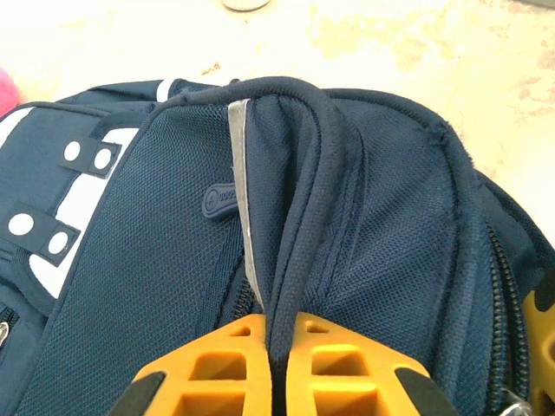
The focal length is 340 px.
Find the distance between point (186,47) and point (160,148). Give it in inches. Answer in JSON.
=> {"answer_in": 13.3}
camera to point (186,47) distance pls
Give it in inches. Answer in JSON.
=> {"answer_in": 16.8}
Tell me the distance from the camera to point (311,242). Give it in inches. Answer in JSON.
=> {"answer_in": 3.0}
From where the camera is, is point (355,378) the more distant one compared to point (99,106)? Answer in JSON.
=> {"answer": false}
Which would the camera see as farther away: point (208,286) or point (256,373)? Answer in JSON.
=> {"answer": "point (208,286)"}
Estimate the distance from the camera to point (160,148). Give it in inches. Answer in JSON.
=> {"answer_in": 5.7}
